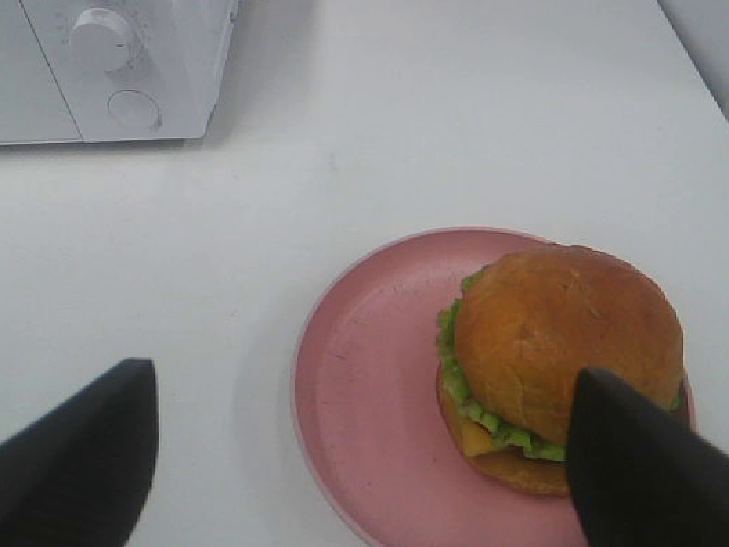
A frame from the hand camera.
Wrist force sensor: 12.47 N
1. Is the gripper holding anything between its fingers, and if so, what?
No, nothing
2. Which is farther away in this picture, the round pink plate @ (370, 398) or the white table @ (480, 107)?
white table
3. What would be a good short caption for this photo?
Burger on a pink plate
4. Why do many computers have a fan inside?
The fan moves air to keep the parts from overheating.
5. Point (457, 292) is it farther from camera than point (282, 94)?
No.
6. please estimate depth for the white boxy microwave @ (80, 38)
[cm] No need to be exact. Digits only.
44
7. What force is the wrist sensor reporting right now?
The wrist force sensor reads 12.47 N.
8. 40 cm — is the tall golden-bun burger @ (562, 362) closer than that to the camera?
Yes.
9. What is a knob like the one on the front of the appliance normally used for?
Adjusting a setting
